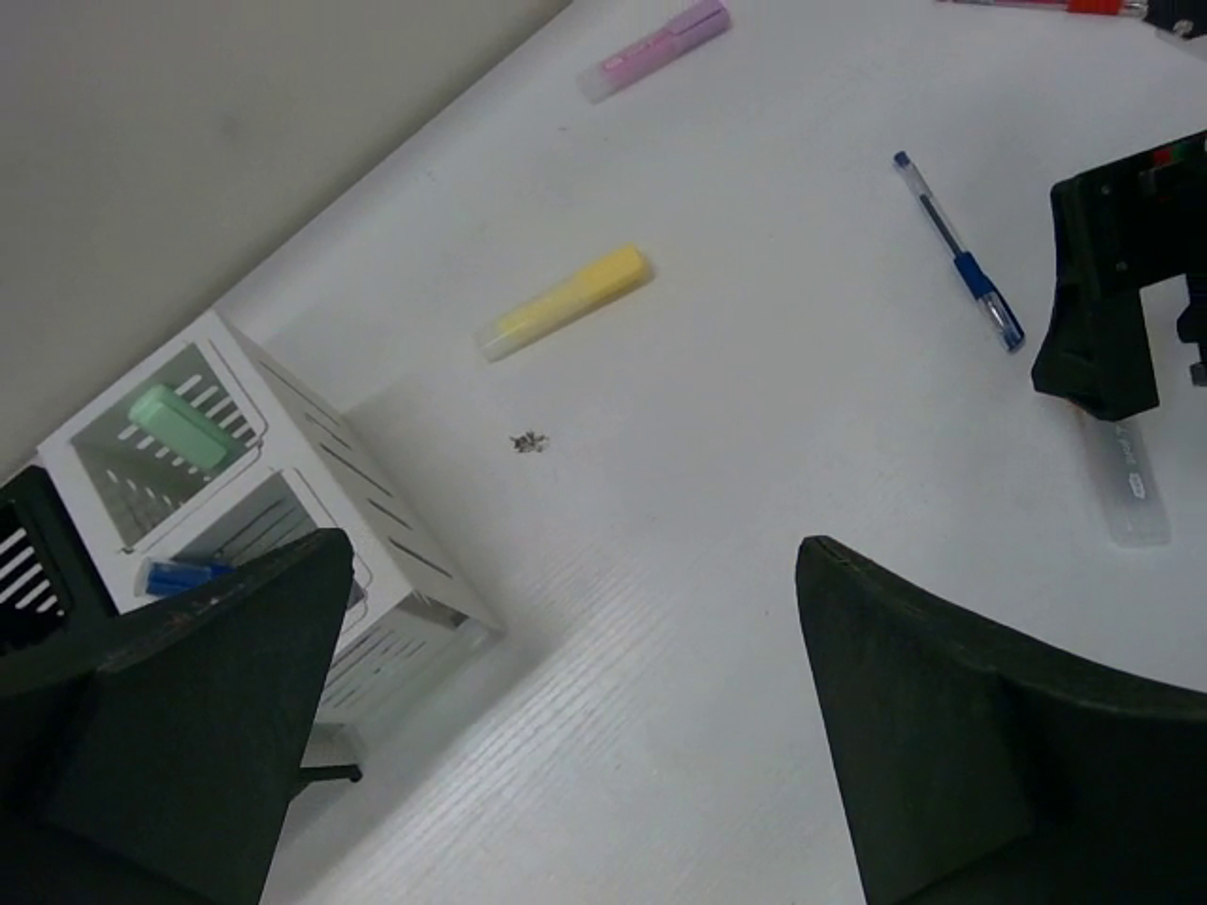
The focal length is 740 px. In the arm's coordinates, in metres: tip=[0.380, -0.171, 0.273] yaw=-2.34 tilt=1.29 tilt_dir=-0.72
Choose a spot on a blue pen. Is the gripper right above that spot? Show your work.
Blue pen: at (977, 283)
Where the gripper would land: (675, 690)
Gap right in the image ≈ 0.182 m
Gap up in the image ≈ 0.216 m
Image right, in the arm's axes = (cos(yaw), sin(yaw)) = (cos(-2.34), sin(-2.34)) = (-0.696, -0.718)
Image up, in the arm's axes = (-sin(yaw), cos(yaw)) = (0.718, -0.696)
Move = gap right × image right + gap up × image up = 0.182 × (-0.696, -0.718) + 0.216 × (0.718, -0.696) = (0.028, -0.281) m
Target = tip + move = (0.380, -0.171) + (0.028, -0.281) = (0.408, -0.452) m
Distance to move = √(0.028² + (-0.281)²) = 0.282 m
Lined up (within 0.02 m)? 0.282 ≥ 0.02, so no
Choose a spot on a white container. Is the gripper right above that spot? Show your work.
White container: at (140, 504)
Where the gripper would land: (675, 690)
Gap right in the image ≈ -0.245 m
Gap up in the image ≈ 0.076 m
Image right, in the arm's axes = (cos(yaw), sin(yaw)) = (cos(-2.34), sin(-2.34)) = (-0.696, -0.718)
Image up, in the arm's axes = (-sin(yaw), cos(yaw)) = (0.718, -0.696)
Move = gap right × image right + gap up × image up = -0.245 × (-0.696, -0.718) + 0.076 × (0.718, -0.696) = (0.225, 0.123) m
Target = tip + move = (0.380, -0.171) + (0.225, 0.123) = (0.605, -0.048) m
Distance to move = √(0.225² + 0.123²) = 0.256 m
Lined up (within 0.02 m)? 0.256 ≥ 0.02, so no
